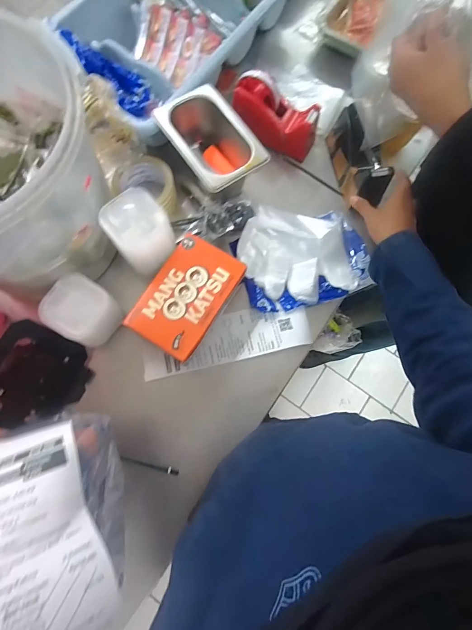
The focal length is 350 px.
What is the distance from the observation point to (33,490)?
0.274 meters

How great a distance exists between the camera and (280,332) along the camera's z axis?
1.829ft

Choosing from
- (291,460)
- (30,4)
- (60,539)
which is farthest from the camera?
(30,4)

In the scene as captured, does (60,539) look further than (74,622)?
Yes

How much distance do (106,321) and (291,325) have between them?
0.946ft

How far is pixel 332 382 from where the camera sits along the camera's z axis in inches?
54.54

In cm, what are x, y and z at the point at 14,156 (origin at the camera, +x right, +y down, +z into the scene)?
(-31.4, -22.4, 49.1)

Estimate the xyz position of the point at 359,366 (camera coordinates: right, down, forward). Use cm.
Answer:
(49.3, 20.5, 138.8)

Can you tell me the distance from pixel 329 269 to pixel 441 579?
0.485 metres

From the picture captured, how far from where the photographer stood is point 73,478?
293 millimetres

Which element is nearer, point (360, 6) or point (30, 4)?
point (360, 6)

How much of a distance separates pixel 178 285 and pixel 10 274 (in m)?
0.217

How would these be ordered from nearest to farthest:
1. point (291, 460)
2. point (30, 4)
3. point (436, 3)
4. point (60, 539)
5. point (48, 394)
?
point (60, 539)
point (291, 460)
point (436, 3)
point (48, 394)
point (30, 4)

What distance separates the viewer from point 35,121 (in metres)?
0.509

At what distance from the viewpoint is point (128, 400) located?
0.541 meters

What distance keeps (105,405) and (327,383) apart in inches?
40.55

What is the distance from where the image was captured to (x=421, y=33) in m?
0.405

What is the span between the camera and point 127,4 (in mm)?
661

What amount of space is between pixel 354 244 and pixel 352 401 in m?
0.907

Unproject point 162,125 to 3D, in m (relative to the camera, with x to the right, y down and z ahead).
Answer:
(-0.116, -0.297, 0.544)

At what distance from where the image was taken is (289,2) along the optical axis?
73.4 cm

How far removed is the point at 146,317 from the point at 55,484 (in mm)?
261

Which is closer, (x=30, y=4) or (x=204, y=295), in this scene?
(x=204, y=295)
